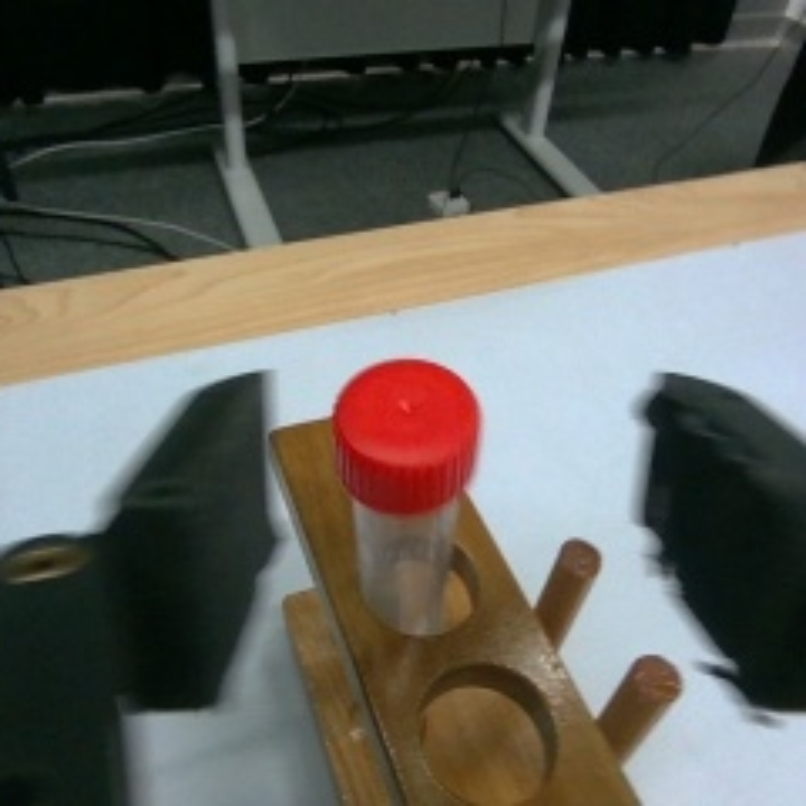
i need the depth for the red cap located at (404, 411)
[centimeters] 10.2 cm.
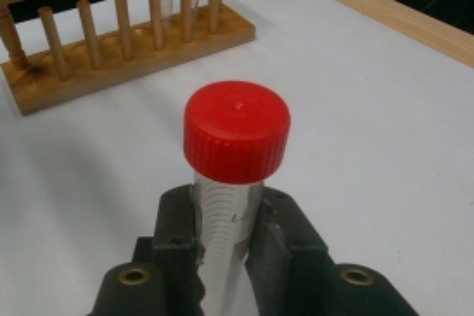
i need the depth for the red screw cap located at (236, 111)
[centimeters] 5.9 cm.
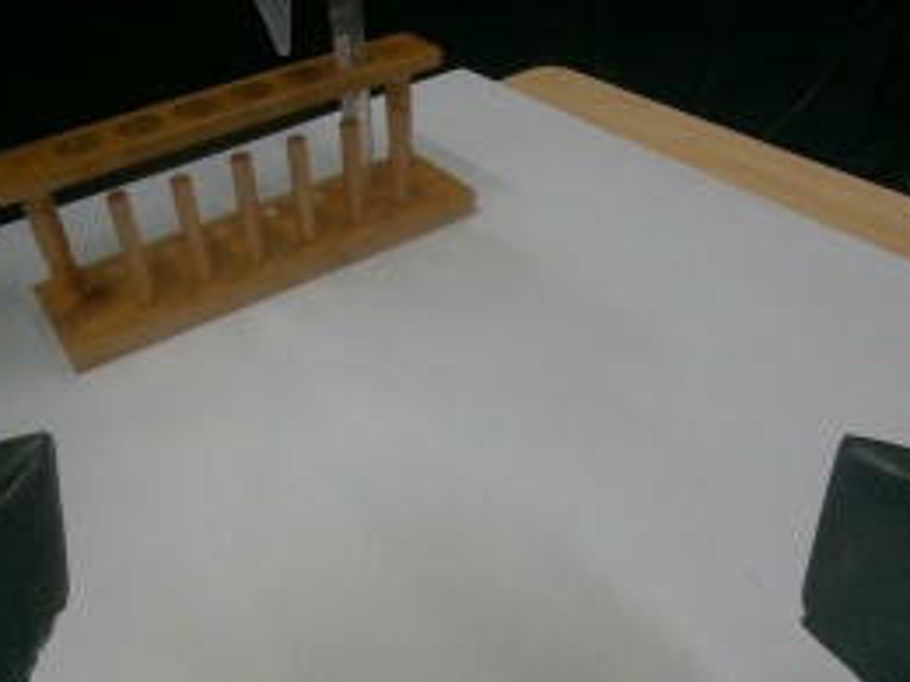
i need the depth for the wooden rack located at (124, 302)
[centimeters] 38.0 cm.
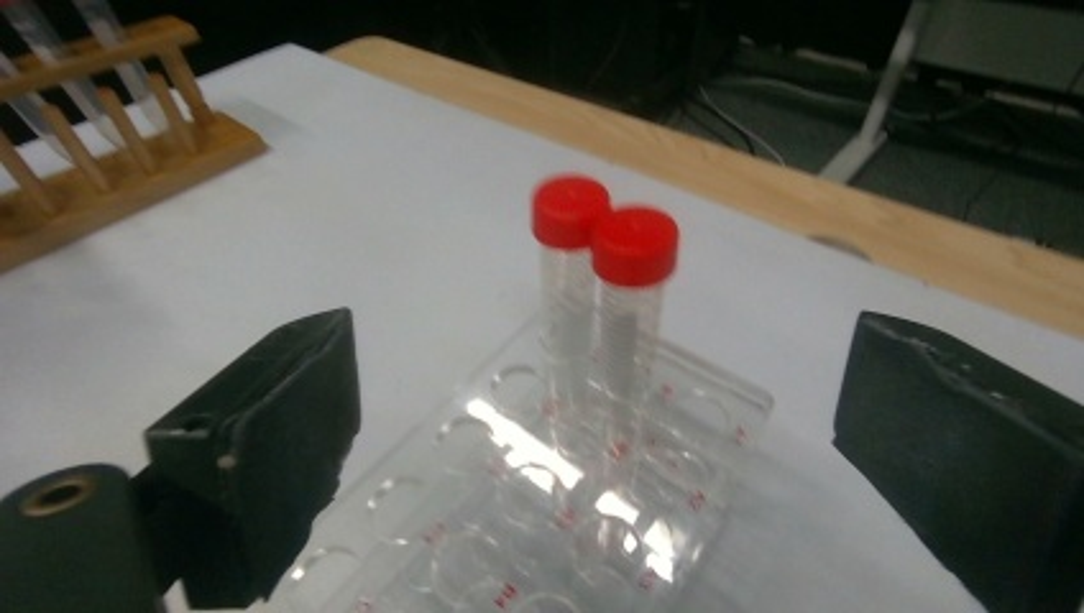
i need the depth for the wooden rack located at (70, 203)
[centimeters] 35.2 cm.
